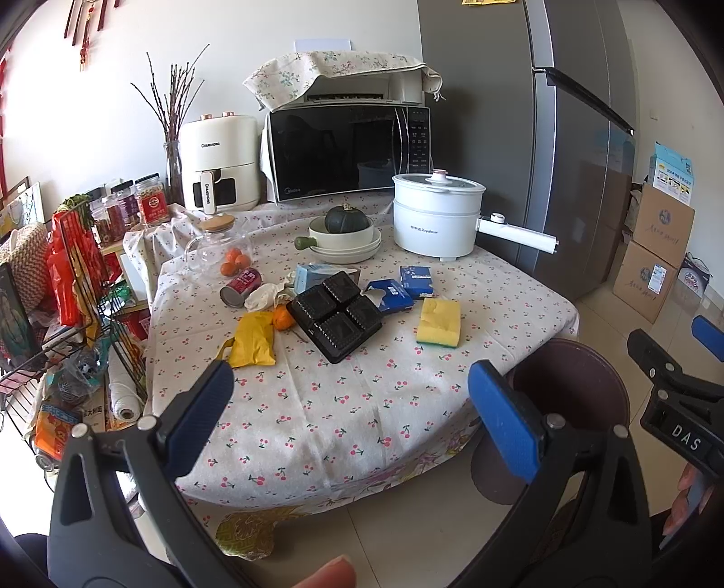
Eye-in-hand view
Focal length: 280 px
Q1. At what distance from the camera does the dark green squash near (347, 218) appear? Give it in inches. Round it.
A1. roughly 24 inches

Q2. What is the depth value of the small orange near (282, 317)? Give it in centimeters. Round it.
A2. roughly 42 centimeters

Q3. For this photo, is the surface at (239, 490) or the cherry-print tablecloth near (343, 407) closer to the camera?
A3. the surface at (239, 490)

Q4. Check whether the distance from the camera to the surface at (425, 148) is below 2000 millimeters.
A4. yes

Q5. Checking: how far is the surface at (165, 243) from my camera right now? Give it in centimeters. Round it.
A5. roughly 65 centimeters

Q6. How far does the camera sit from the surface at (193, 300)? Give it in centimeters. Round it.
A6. roughly 52 centimeters

